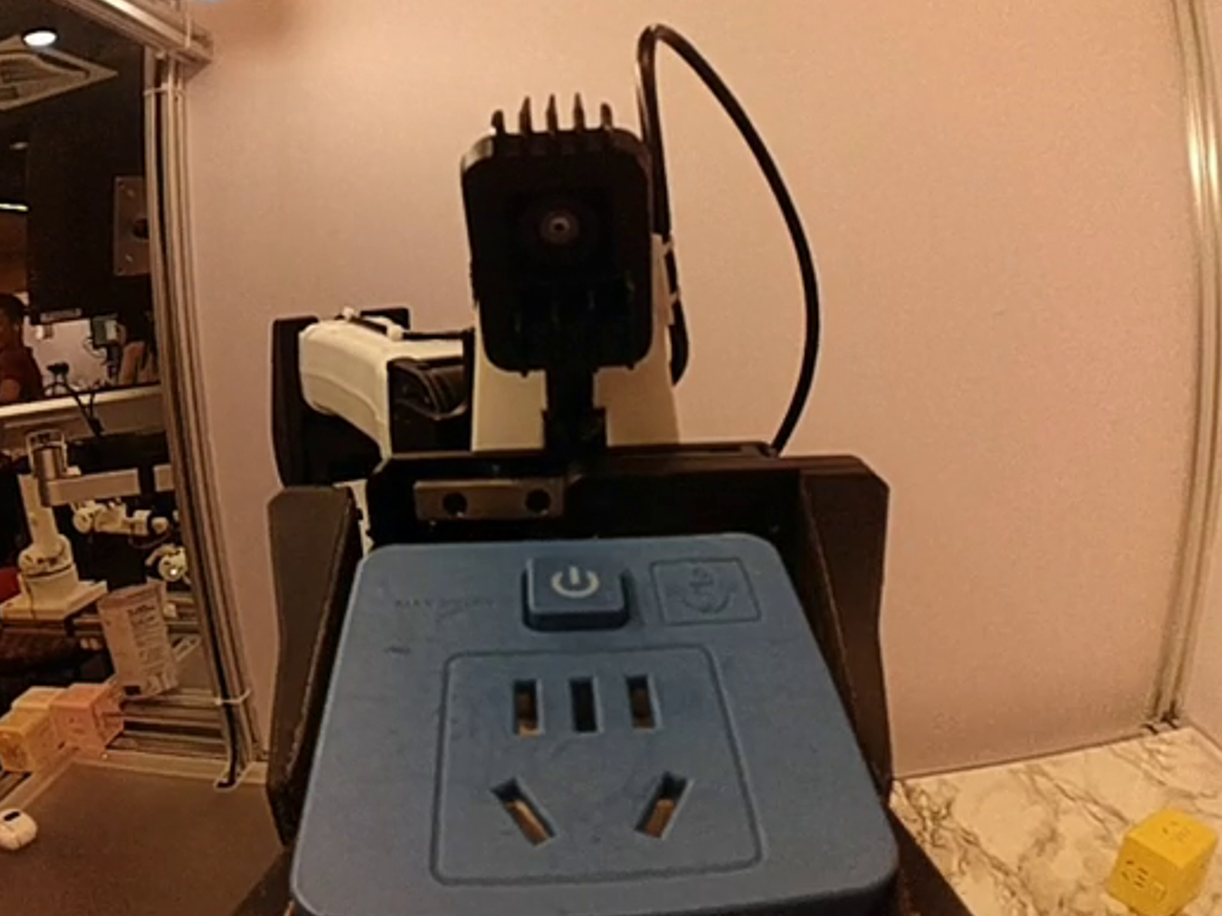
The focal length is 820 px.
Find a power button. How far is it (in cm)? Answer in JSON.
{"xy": [568, 589], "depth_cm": 10.2}
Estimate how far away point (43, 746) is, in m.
0.75
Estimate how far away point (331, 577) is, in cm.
15.3
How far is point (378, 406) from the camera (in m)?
0.41
